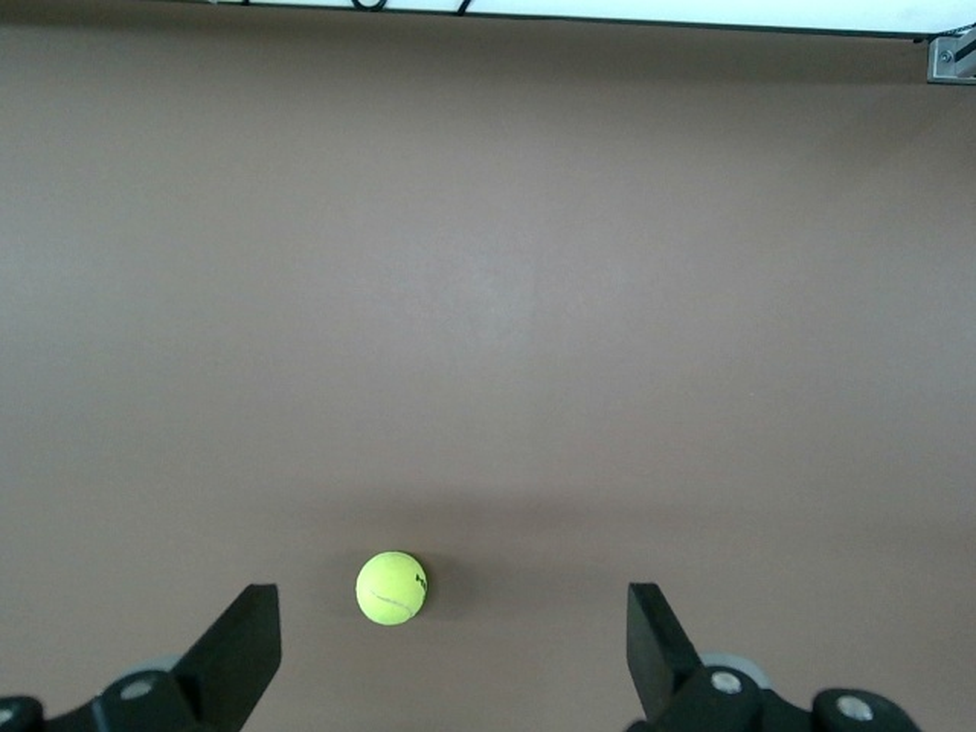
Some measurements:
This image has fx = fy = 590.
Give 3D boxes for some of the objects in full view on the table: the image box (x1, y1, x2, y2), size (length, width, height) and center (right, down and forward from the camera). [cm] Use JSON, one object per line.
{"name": "yellow tennis ball", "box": [355, 552, 427, 625], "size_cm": [5.8, 5.8, 6.2], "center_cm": [-8.7, 20.2, 55.1]}

